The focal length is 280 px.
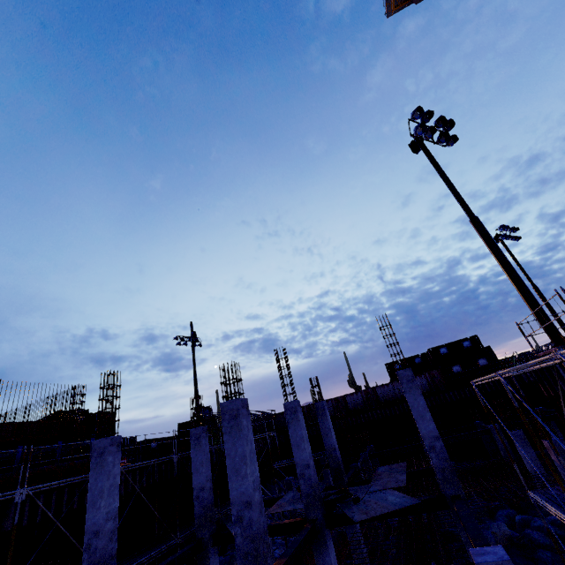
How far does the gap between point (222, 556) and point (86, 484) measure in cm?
1133

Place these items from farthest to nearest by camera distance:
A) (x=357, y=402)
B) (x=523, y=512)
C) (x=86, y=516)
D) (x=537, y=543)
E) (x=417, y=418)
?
(x=357, y=402) → (x=523, y=512) → (x=537, y=543) → (x=417, y=418) → (x=86, y=516)

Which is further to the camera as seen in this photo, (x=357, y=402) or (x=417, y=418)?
(x=357, y=402)

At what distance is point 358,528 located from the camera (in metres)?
14.1

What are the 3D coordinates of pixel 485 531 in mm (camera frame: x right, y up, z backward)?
(9161, -11189, -12719)

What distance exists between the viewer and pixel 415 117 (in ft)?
44.0

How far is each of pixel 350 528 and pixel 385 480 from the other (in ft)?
10.8

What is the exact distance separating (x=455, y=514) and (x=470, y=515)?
2091 millimetres

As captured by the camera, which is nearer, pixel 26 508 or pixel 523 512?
pixel 26 508

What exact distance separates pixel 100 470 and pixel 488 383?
34.9 m

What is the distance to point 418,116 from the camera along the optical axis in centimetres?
1341

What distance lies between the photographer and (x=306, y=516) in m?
10.6

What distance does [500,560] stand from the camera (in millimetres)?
5121

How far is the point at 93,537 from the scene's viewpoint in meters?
8.18

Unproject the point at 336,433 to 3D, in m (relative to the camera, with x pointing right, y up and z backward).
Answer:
(6.41, -17.77, -33.34)

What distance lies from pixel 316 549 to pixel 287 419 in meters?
4.33

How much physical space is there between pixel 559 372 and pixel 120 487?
65.5 feet

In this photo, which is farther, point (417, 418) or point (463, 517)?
point (417, 418)

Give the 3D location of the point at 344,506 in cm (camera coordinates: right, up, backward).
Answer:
(243, -875, -1105)

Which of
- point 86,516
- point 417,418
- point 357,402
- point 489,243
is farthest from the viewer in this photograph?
point 357,402

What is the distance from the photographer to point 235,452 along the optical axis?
7.57m

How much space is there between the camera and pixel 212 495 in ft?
41.7

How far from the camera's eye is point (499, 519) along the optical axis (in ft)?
53.7
